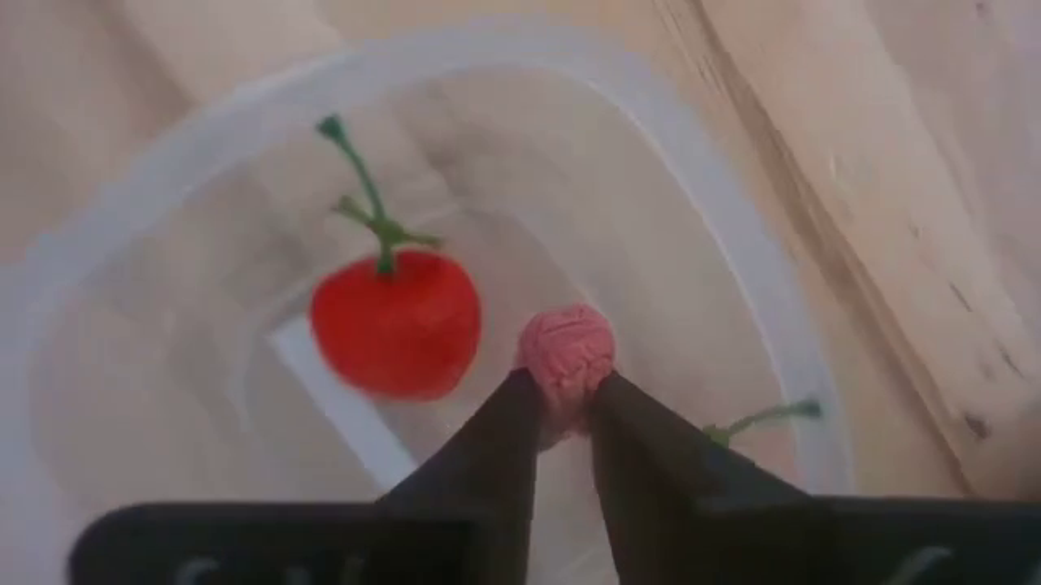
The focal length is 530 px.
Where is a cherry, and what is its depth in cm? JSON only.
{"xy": [394, 322], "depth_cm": 13.2}
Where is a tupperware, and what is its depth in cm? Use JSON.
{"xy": [148, 244], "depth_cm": 14.7}
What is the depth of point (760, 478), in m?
0.063
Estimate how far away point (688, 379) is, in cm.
17.0
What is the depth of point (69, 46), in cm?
13.7
